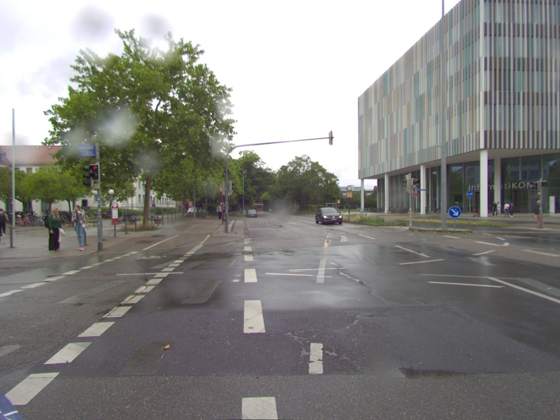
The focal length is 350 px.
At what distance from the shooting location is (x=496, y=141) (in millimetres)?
43940

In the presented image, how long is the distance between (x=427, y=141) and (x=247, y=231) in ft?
142

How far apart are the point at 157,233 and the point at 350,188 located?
4767cm

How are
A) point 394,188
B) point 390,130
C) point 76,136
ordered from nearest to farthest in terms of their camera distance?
point 76,136 → point 390,130 → point 394,188

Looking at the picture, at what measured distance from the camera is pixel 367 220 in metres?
28.2

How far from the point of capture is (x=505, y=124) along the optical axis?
144 ft

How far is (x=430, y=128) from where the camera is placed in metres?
54.5

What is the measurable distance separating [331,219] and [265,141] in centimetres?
1101

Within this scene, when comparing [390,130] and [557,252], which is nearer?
[557,252]

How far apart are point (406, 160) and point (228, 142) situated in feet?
162

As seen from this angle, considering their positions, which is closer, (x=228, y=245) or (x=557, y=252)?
(x=557, y=252)

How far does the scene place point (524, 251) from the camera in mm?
9943

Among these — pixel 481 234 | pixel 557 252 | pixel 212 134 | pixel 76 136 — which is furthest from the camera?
pixel 212 134

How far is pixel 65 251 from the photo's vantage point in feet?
39.6

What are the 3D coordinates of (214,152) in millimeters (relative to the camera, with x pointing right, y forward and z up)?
(-4672, 24589, 3958)

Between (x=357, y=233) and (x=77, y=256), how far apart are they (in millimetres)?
12408

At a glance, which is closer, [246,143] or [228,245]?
[228,245]

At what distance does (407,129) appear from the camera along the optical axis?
61.7 metres

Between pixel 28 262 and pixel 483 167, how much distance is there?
47.6m

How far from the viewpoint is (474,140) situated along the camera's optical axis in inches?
1770

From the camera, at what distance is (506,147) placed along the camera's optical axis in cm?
4494

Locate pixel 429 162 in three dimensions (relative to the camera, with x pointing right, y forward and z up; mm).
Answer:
(24806, 59973, 7634)

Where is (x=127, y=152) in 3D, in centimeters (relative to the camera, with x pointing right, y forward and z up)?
(-745, 1663, 276)
